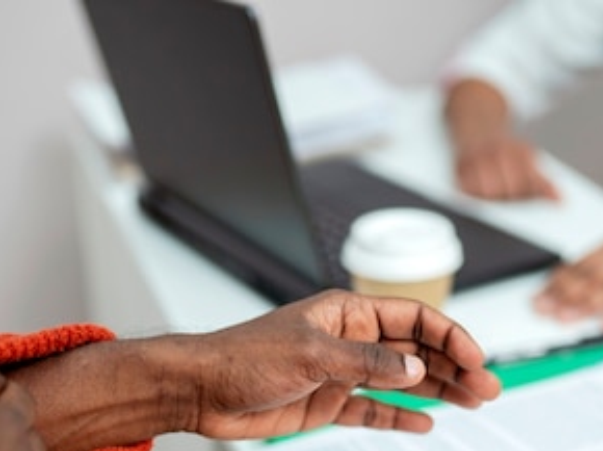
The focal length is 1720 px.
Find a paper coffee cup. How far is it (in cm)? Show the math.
Pixel: (402, 254)
Opposite edges: (342, 248), (462, 262)
Apparent span = sqrt((462 - 342)^2 + (262 - 248)^2) = 121 px
True span ≈ 7.9 cm
Depth = focal length * true span / apparent span = 1720 * 7.9 / 121 = 112.3 cm
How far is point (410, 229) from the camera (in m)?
1.125
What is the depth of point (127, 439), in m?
0.969
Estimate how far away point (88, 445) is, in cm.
95.8
